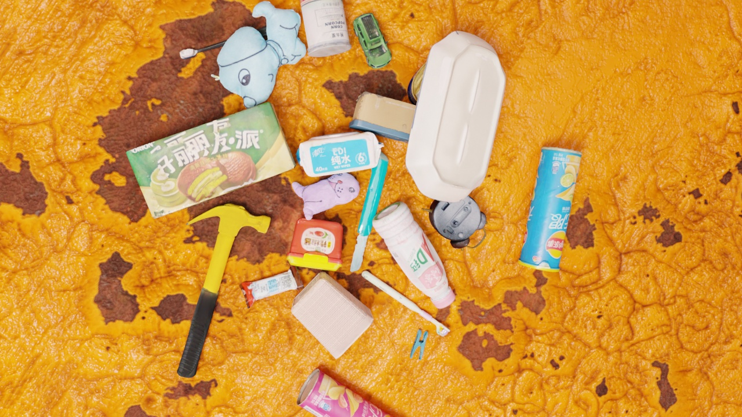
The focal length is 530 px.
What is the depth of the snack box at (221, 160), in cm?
85.4
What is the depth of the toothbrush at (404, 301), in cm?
94.1
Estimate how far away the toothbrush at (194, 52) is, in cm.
86.3
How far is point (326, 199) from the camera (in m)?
0.87
